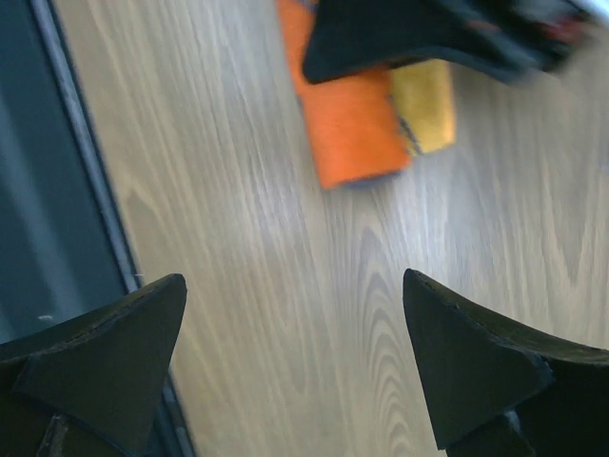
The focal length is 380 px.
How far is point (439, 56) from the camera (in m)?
0.143
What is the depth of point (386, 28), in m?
0.160
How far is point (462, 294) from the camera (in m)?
0.271
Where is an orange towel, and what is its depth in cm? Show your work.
Pixel: (358, 143)
Endpoints: (298, 95), (389, 73)
Apparent span = sqrt((389 - 298)**2 + (95 - 73)**2) = 94 px
Real span ~ 5.2 cm
Depth = focal length * real span / apparent span = 380 * 5.2 / 94 = 21.0 cm
